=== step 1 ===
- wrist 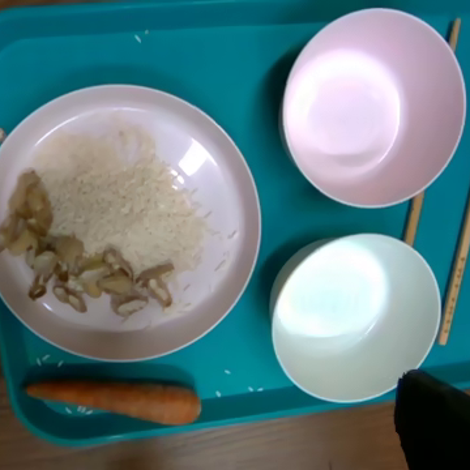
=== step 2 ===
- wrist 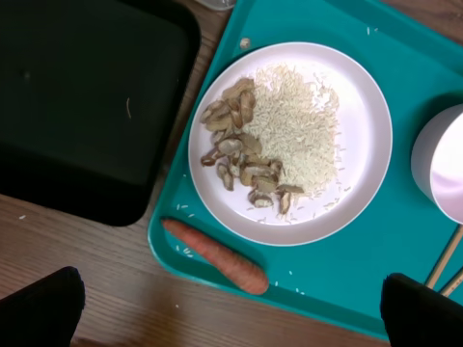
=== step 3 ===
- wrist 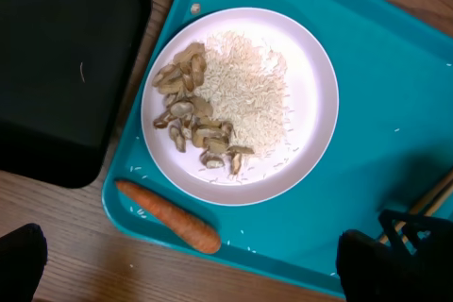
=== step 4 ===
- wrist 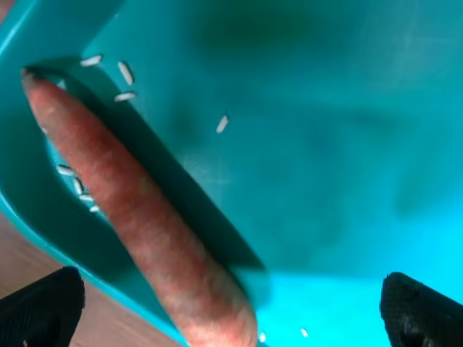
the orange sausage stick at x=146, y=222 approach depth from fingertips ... 11 millimeters
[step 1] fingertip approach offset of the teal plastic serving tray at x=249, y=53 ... 247 millimeters
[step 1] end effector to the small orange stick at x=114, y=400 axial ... 149 millimeters
